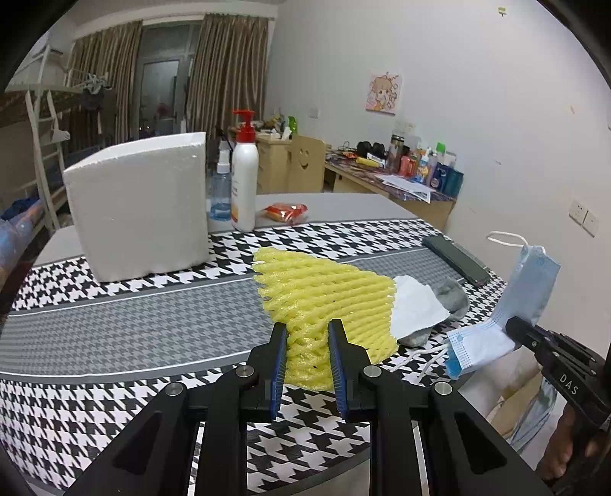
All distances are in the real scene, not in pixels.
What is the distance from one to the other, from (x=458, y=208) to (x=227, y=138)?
2929 mm

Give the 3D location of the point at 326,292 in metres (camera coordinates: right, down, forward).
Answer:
(0.010, 0.014, 0.123)

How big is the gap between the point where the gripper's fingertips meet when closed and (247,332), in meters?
0.115

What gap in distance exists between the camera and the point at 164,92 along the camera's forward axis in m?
2.318

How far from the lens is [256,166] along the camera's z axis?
12.98 inches

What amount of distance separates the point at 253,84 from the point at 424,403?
13.223 feet

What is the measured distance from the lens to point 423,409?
0.061m

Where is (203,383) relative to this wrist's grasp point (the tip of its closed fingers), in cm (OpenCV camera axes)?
(-8.8, 6.6, 3.8)

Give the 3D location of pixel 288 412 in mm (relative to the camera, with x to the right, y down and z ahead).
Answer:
(-15, 118, 163)

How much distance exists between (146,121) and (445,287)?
4.079 metres

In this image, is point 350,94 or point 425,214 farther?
point 350,94

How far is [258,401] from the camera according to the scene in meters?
0.066

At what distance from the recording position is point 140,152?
0.171 metres

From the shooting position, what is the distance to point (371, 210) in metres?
0.567

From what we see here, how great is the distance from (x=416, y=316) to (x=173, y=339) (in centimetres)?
25.0

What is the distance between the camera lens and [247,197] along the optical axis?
0.349m

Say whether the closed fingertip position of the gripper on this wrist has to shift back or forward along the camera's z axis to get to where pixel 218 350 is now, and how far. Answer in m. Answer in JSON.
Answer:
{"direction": "forward", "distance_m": 0.069}

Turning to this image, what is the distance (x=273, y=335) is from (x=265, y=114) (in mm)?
3801

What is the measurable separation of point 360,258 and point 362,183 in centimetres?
61.2

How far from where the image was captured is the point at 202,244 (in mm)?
274

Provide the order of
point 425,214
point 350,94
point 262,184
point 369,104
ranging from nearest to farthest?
point 425,214 < point 369,104 < point 350,94 < point 262,184

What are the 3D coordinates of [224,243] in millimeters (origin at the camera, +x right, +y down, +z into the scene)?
(-129, -34, 349)

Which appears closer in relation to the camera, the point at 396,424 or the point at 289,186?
the point at 396,424

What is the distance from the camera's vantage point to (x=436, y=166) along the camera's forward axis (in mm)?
1036

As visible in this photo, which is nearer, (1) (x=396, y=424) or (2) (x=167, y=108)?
(1) (x=396, y=424)

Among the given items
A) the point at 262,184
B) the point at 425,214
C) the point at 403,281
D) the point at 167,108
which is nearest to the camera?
the point at 403,281

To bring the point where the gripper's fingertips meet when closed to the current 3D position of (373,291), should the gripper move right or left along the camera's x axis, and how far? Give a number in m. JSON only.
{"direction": "right", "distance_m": 0.044}
